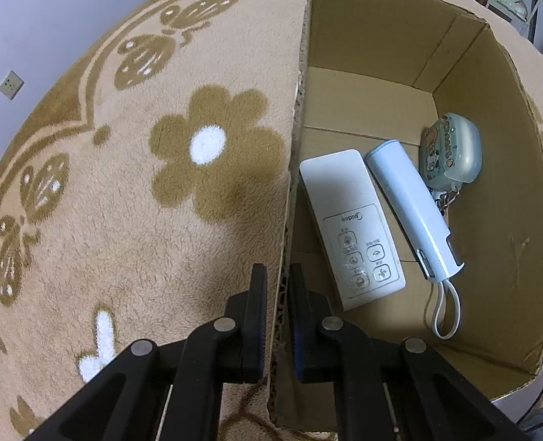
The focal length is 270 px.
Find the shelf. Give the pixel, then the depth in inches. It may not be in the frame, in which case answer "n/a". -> n/a
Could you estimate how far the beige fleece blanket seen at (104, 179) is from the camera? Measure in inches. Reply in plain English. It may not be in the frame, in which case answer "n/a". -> The beige fleece blanket seen at (104, 179) sits 8.0 in from the camera.
